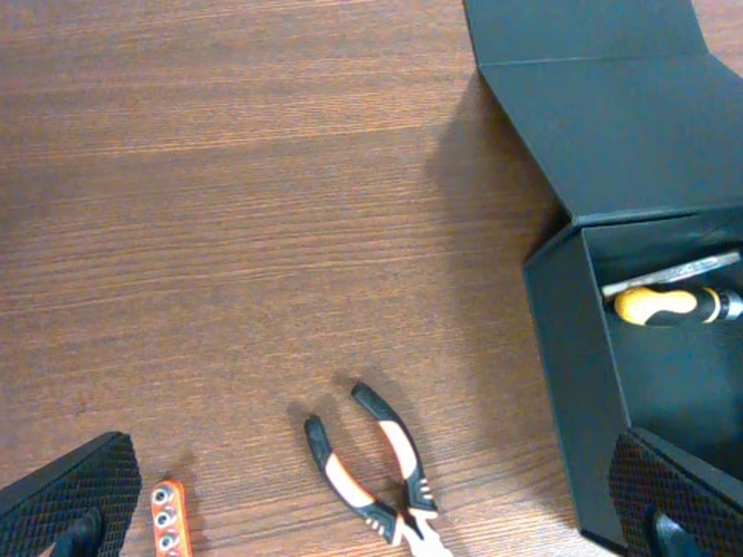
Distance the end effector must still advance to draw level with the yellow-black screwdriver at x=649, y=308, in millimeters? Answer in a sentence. Along the tool axis, the yellow-black screwdriver at x=649, y=308 sits beyond the tool tip by 218 millimeters.
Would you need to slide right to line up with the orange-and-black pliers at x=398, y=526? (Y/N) Y
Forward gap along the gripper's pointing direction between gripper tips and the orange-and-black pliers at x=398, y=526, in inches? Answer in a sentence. Along the gripper's pointing direction, the orange-and-black pliers at x=398, y=526 lies ahead of the fingertips by 5.2 inches.
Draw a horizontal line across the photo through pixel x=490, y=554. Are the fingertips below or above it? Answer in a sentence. The fingertips appear above pixel x=490, y=554 in the photo.
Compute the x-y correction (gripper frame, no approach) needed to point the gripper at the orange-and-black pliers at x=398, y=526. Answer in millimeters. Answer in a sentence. To line the gripper up with the orange-and-black pliers at x=398, y=526 in its own frame, it should move 13 millimeters right and 190 millimeters down.
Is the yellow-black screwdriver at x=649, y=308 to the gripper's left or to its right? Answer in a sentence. With the gripper as reference, the yellow-black screwdriver at x=649, y=308 sits to the right.
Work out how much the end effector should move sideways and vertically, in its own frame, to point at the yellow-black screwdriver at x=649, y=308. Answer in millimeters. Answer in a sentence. To line the gripper up with the yellow-black screwdriver at x=649, y=308 in its own frame, it should move 179 millimeters right and 90 millimeters down.
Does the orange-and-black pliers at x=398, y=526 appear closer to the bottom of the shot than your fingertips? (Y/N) Y.
